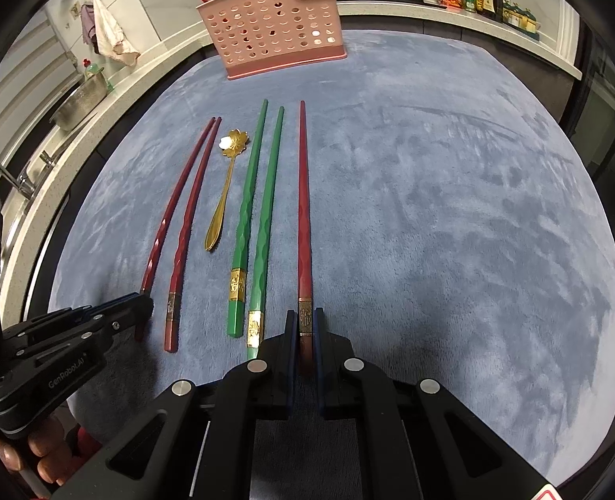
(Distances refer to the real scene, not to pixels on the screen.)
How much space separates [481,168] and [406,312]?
0.423ft

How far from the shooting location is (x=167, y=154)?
0.771 ft

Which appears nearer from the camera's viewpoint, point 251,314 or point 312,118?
point 251,314

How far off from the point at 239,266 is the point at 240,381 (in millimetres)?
83

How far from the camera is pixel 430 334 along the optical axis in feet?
0.353

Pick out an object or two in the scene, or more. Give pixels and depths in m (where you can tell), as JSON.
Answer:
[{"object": "chopsticks", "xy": [265, 213], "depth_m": 0.160}, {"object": "bench", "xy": [442, 229], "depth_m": 0.131}, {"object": "faucet", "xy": [17, 177]}, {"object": "steel colander", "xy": [81, 100]}, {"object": "pale speckled counter", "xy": [107, 107]}, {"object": "pink basket", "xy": [276, 35]}]

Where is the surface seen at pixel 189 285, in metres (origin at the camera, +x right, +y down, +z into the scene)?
(-0.080, 0.023, 0.150)

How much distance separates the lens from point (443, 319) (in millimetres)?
109

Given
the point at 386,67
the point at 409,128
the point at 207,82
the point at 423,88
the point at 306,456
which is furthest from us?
the point at 207,82

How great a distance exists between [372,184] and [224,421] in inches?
6.00

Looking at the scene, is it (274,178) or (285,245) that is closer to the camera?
(285,245)

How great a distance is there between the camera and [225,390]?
2.45 inches

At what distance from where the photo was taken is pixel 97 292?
17.0cm

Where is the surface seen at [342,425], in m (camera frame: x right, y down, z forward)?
(0.017, 0.085, 0.096)

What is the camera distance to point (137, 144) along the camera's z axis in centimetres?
28.1

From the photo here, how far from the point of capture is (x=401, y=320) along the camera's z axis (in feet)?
0.376

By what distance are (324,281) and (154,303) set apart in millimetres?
124

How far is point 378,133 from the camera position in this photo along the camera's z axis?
178 millimetres
